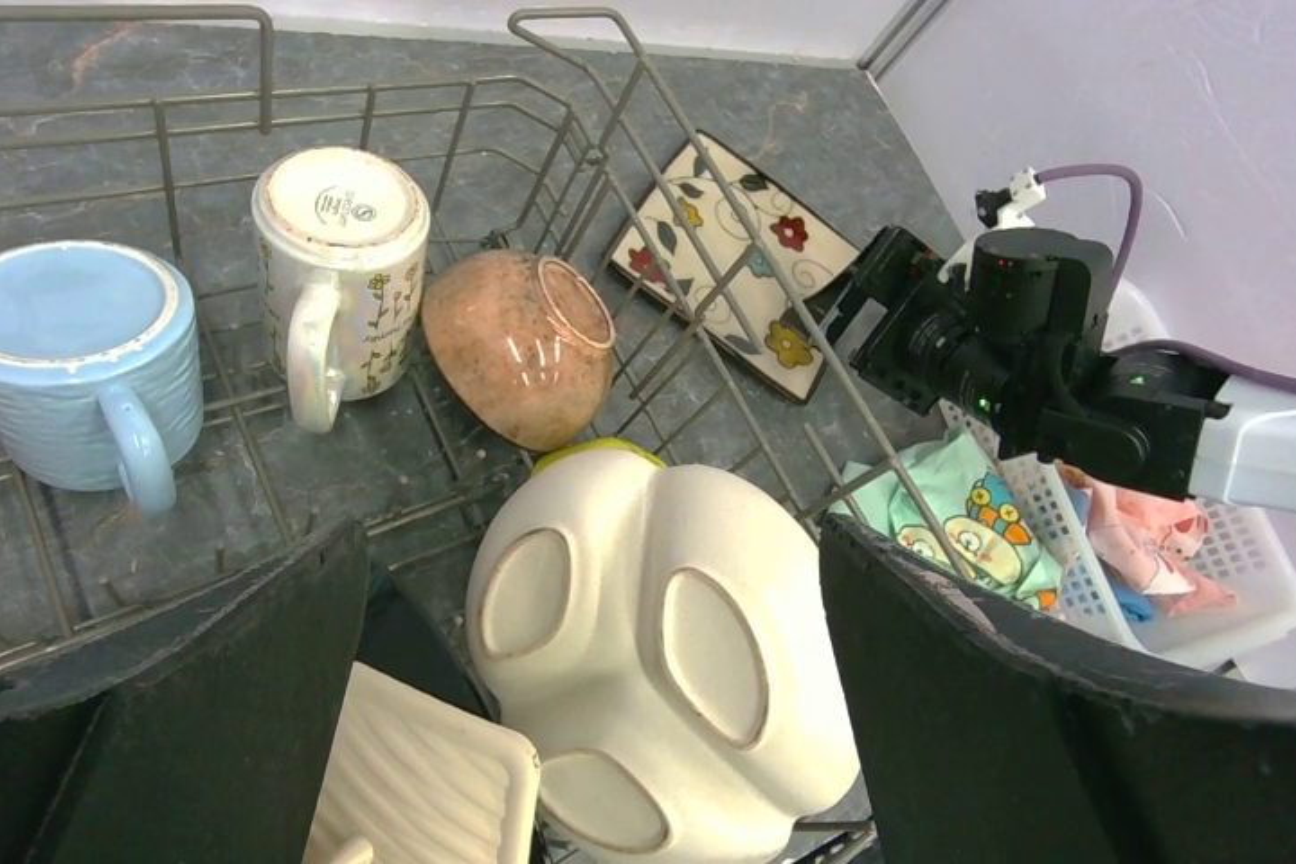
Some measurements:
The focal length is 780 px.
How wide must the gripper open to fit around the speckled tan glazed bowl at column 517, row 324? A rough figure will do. Best guess: 12 cm.
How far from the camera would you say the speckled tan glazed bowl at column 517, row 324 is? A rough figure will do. It's 42 cm away.
